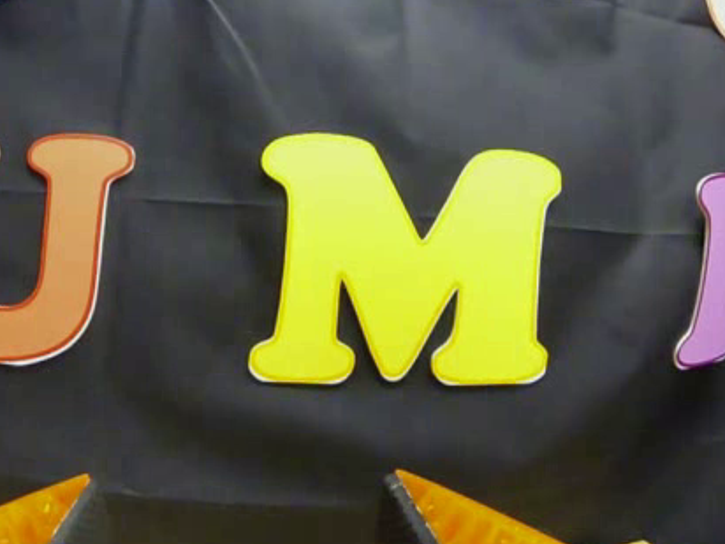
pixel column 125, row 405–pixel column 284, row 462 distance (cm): 18.7
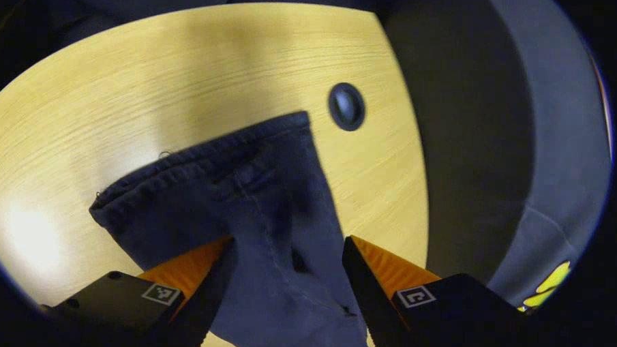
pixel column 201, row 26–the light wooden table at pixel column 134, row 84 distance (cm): 10.1
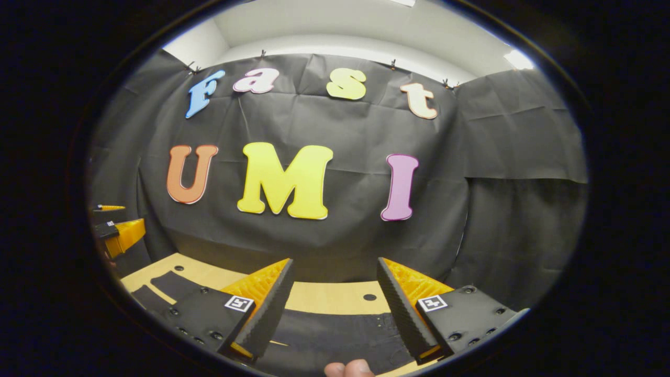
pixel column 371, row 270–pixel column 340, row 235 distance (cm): 26.0
